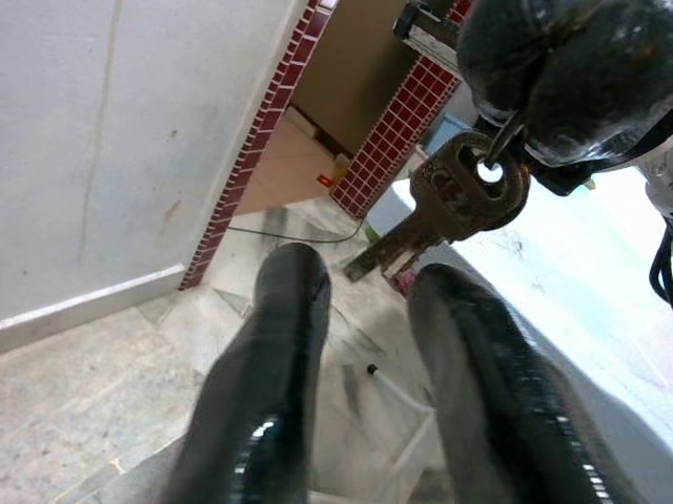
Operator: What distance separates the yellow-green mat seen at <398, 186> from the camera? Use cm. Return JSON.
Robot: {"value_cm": null}
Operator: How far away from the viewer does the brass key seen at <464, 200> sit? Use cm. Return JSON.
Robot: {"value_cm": 11.4}
